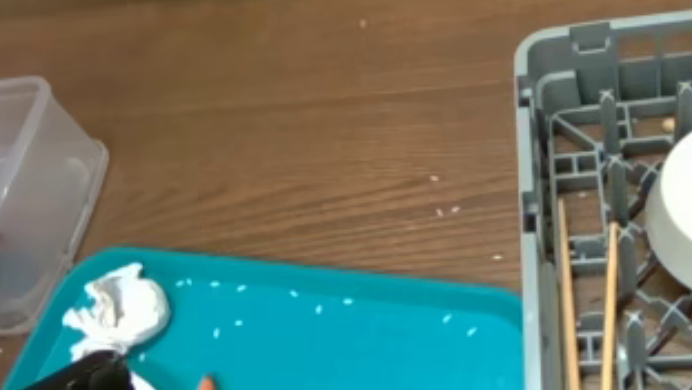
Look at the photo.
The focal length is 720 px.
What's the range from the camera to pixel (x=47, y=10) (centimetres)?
About 91.5 centimetres from the camera.

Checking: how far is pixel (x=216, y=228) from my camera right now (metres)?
That's 0.649 metres.

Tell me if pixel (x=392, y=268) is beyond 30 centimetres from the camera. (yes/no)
yes

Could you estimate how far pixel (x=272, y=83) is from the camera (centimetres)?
It's roughly 72.0 centimetres from the lens.

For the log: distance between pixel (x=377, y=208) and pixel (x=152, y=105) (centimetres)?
Approximately 28.6 centimetres.

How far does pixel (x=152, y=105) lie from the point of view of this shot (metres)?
I'd estimate 0.760 metres.

